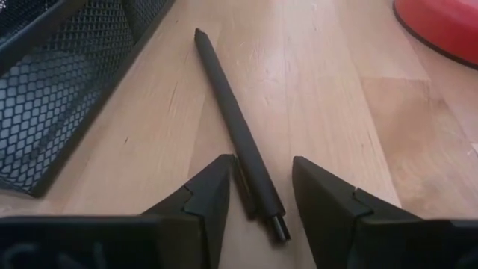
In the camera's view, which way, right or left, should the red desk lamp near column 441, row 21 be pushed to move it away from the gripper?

Right.

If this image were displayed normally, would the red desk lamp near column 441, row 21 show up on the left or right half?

Right.

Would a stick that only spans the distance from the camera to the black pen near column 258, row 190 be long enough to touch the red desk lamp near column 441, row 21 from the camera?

No.

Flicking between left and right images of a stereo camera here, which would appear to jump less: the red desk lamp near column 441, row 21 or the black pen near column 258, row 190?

The red desk lamp.

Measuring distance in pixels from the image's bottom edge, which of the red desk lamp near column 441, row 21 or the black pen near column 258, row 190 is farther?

The red desk lamp.

